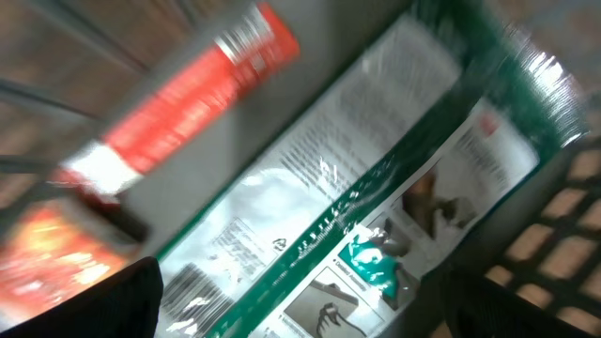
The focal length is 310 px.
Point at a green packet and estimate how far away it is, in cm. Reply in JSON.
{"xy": [445, 116], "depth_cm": 18.1}
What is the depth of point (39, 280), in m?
0.149
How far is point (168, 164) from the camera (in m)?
0.181
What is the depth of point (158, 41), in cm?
15.2
